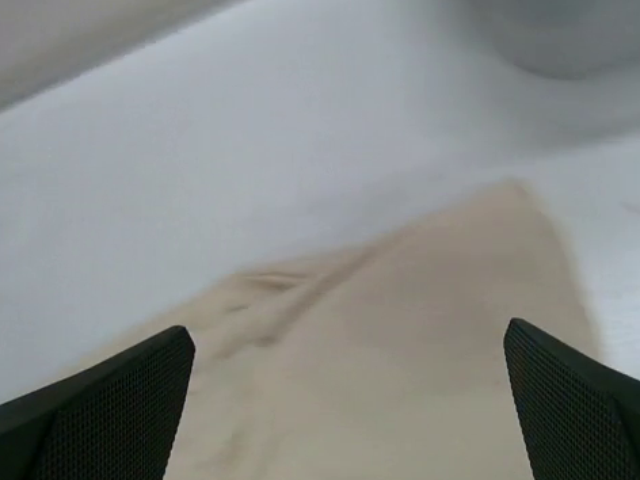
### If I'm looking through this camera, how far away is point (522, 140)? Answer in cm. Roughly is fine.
38

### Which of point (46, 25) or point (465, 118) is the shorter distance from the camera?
point (465, 118)

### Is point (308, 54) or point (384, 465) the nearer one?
point (384, 465)

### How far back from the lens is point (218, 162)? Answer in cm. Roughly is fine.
52

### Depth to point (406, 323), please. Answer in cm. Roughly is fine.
38

